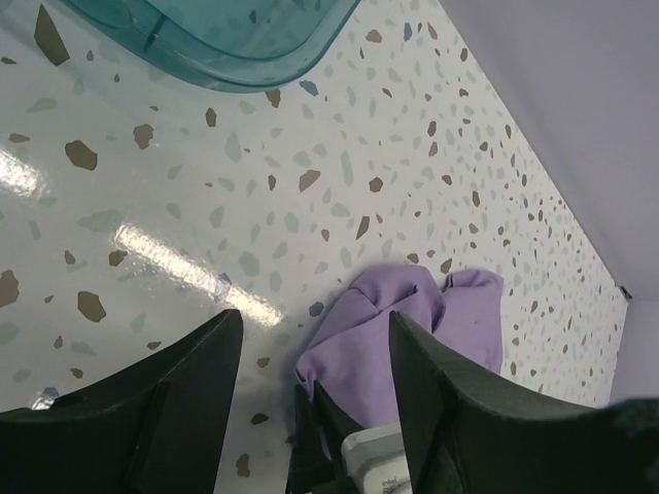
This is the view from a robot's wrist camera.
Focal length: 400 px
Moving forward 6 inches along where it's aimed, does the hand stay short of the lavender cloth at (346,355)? nope
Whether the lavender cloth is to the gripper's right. yep
